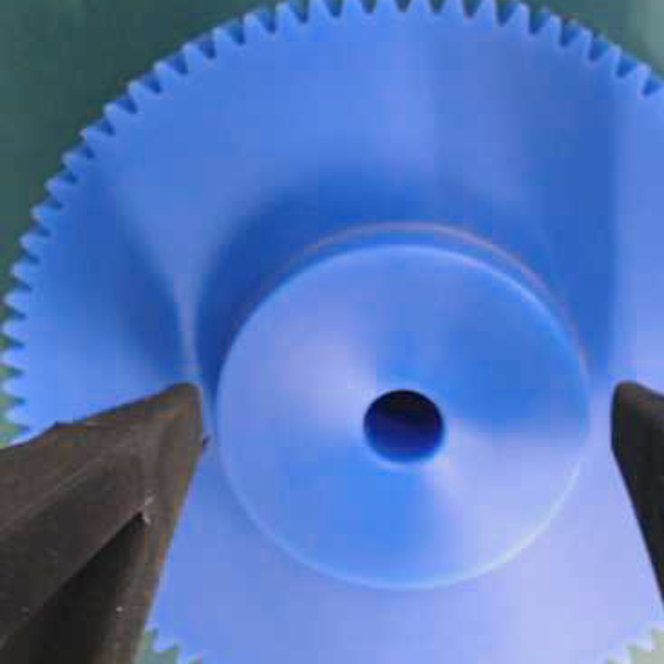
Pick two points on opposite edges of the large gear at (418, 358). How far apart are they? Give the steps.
True size ≈ 12.5 cm
Edge pixels: (208, 35), (615, 660)
Size in pixels = sqrt((615 - 208)^2 + (660 - 35)^2) = 746 px
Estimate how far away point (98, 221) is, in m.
0.176
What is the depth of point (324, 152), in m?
0.173
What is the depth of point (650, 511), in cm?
15.1
